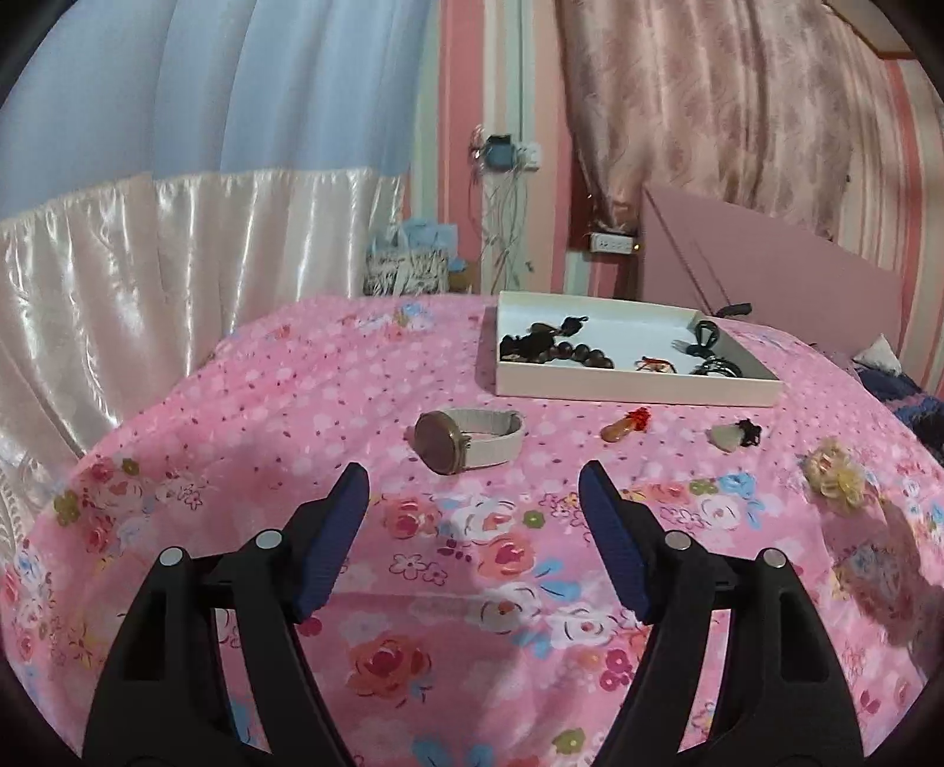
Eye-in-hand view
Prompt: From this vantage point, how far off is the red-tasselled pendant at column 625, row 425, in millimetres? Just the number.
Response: 279

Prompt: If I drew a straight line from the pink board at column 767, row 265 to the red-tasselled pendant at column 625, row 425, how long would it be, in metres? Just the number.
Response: 1.294

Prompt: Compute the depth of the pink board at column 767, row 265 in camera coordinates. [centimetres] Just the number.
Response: 98.2

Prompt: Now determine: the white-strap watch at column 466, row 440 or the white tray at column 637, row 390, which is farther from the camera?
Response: white tray

